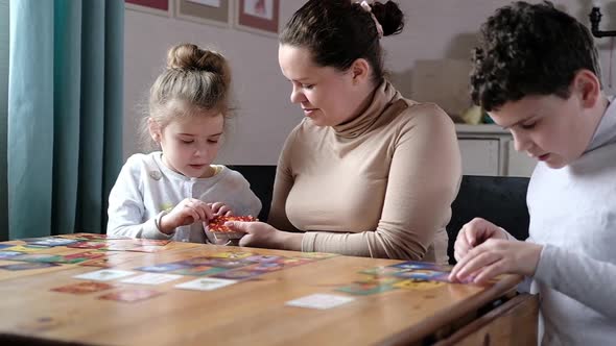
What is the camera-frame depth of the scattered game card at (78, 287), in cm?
124.7
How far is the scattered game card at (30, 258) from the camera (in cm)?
157.2
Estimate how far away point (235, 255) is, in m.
1.615
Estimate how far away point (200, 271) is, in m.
1.406
